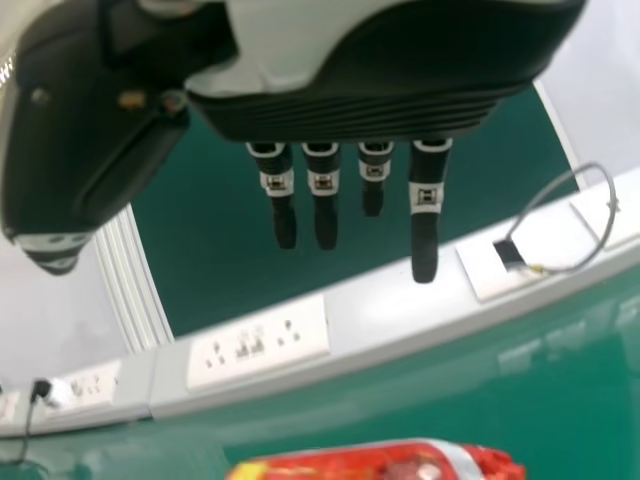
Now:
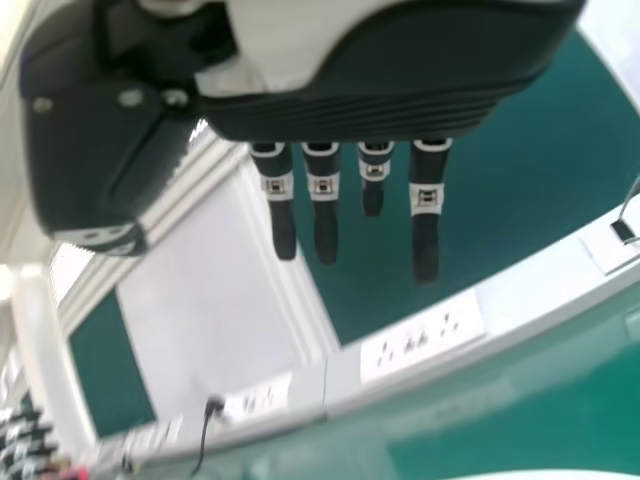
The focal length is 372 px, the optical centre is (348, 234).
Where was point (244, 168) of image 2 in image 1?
hidden
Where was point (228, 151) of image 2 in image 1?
hidden
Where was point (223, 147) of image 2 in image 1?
hidden
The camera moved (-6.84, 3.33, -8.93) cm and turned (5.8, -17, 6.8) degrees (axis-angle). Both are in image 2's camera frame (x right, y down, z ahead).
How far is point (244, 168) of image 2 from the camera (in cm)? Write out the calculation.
Same point in image 1: hidden, so can't triangulate
Estimated depth: about 85.7 cm
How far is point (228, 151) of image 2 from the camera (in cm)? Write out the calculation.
Same point in image 1: hidden, so can't triangulate
Estimated depth: about 84.5 cm
